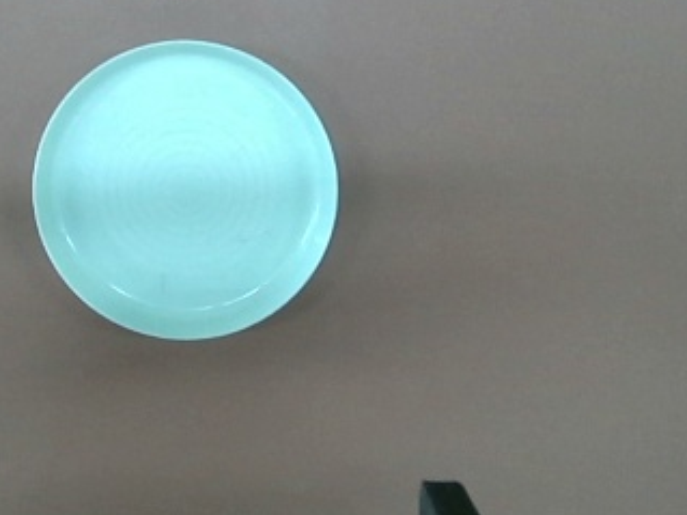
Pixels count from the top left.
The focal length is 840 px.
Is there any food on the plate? No, the plate is empty.
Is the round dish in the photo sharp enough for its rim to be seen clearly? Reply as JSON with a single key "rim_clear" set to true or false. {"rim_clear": true}
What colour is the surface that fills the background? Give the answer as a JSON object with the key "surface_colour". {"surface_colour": "greyish brown"}
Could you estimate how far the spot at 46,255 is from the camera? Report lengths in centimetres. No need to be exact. 51 centimeters or so.
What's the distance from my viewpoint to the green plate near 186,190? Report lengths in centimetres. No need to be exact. The depth is 51 centimeters.
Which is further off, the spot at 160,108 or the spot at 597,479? The spot at 597,479, I'd say.
